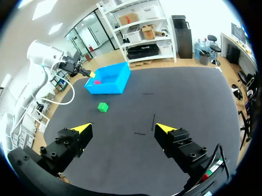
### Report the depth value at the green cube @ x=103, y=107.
35.2cm

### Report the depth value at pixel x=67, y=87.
298.4cm

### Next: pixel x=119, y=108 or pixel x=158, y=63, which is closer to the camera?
pixel x=119, y=108

